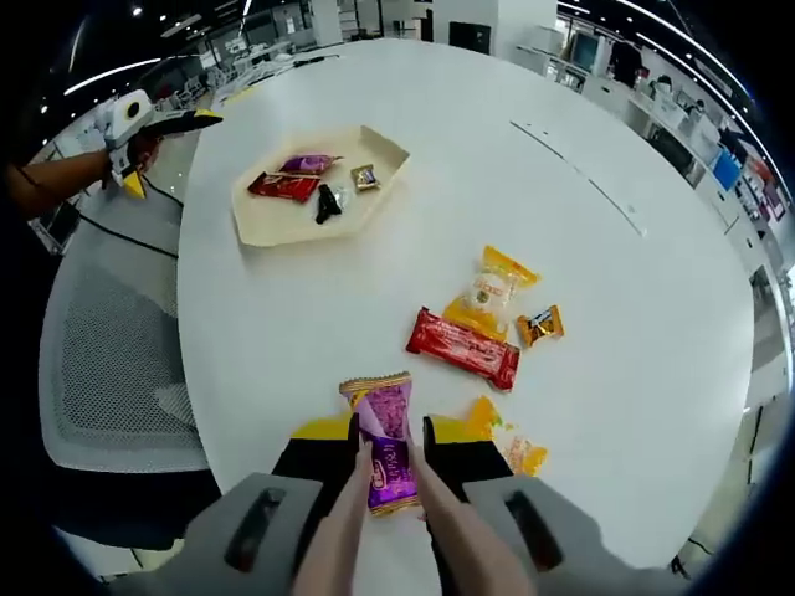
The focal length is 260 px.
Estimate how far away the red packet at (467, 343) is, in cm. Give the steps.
Actual size ≈ 2.9 cm
Opposite edges: (458, 367), (473, 330)
Size in the image = sqrt((473 - 458)^2 + (367 - 330)^2) = 40 px
Depth = focal length * actual size / size in the image = 260 * 2.9 / 40 = 18.9 cm
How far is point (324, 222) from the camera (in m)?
0.25
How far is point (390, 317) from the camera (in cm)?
20.9
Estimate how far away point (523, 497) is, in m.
0.05
